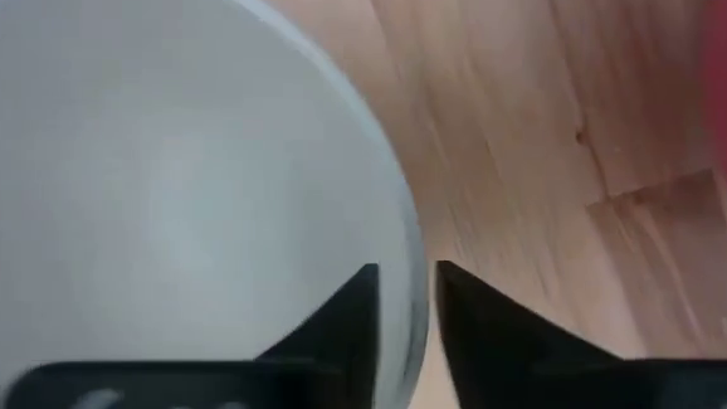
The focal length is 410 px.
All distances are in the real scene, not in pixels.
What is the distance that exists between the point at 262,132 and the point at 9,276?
90mm

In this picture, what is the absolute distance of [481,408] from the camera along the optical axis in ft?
0.240

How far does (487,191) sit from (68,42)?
0.456 feet

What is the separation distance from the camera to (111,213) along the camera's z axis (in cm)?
14.5

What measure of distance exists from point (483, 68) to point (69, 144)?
14.0 cm

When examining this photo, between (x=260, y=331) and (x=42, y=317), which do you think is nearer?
(x=42, y=317)

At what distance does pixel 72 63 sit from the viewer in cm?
12.0

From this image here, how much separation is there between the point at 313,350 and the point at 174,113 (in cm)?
11.1

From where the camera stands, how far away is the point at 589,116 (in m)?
0.136

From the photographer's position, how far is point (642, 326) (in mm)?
145

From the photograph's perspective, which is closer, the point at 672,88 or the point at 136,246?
the point at 672,88

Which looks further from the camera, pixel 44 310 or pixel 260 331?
pixel 260 331

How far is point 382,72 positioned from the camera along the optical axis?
148 mm

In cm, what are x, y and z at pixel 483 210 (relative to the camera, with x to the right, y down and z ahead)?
(4.4, 0.2, 15.0)

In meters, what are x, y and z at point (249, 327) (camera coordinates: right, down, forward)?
(-0.045, 0.048, 0.159)

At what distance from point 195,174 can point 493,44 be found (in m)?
0.116

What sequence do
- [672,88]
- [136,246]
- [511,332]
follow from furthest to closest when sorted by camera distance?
1. [136,246]
2. [672,88]
3. [511,332]

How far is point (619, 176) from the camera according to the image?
138mm

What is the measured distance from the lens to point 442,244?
0.156 meters

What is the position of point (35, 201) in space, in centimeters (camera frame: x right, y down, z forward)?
(-10.5, -0.1, 13.0)

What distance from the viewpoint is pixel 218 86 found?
13.2 cm

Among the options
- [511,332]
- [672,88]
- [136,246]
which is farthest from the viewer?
[136,246]

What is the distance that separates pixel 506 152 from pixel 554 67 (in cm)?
3.2
